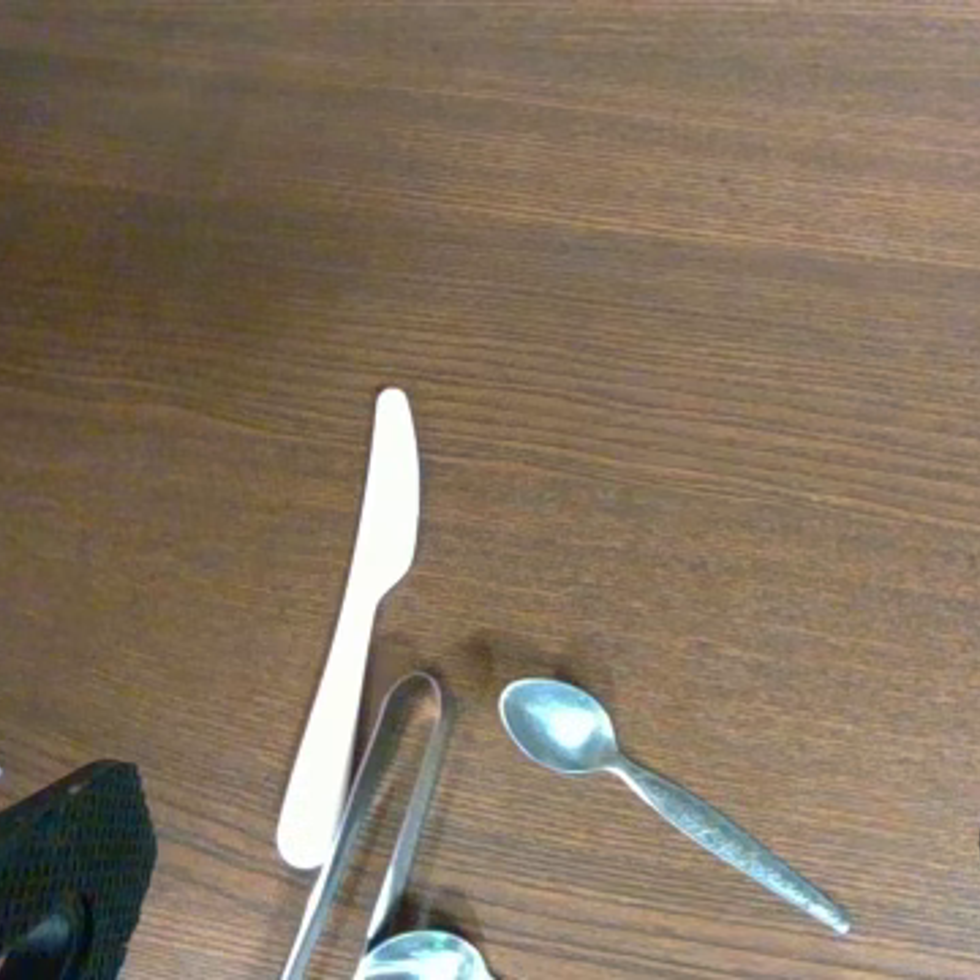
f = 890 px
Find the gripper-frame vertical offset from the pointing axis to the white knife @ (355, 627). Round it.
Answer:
down: 12 centimeters
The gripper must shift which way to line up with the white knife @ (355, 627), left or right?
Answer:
left
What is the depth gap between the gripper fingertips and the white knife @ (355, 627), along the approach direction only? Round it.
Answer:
20 centimeters
